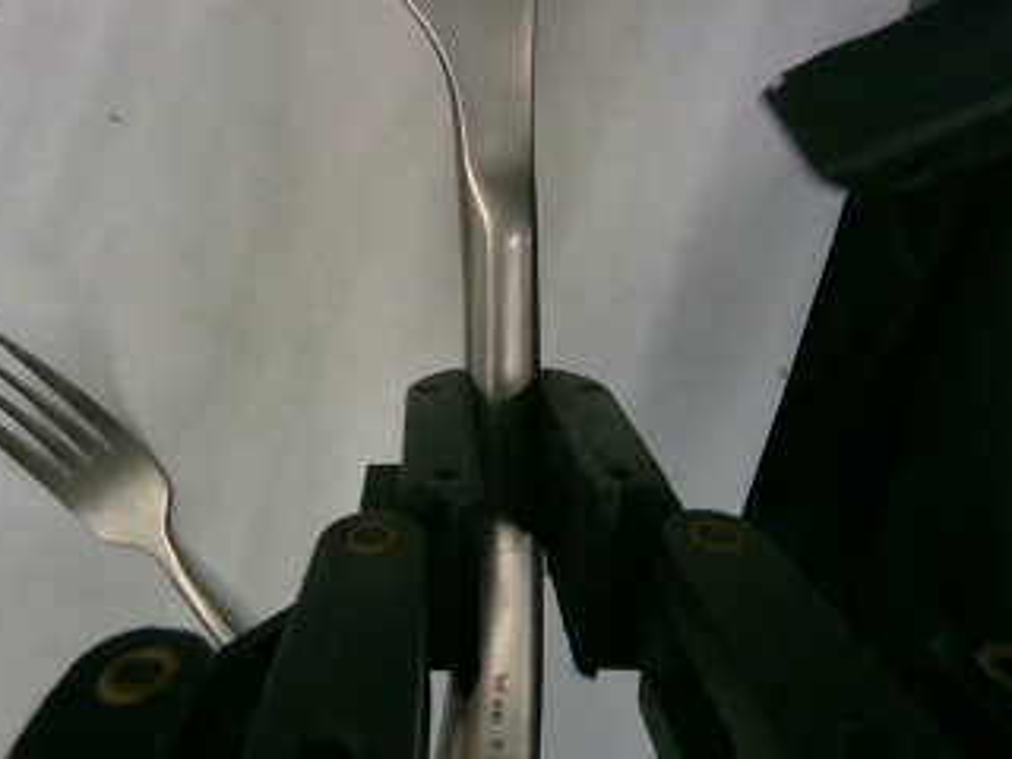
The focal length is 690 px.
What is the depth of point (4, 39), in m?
0.173
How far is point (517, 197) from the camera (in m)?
0.086
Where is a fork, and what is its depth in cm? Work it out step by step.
Location: (99, 469)
Opposite edges: (70, 512), (135, 439)
Size in the image = sqrt((135 - 70)^2 + (512 - 439)^2) = 98 px
Real size: about 2.4 cm
Distance = focal length * real size / size in the image = 690 * 2.4 / 98 = 16.9 cm
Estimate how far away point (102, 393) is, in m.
0.175
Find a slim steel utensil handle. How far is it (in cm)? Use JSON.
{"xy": [494, 71], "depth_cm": 8.4}
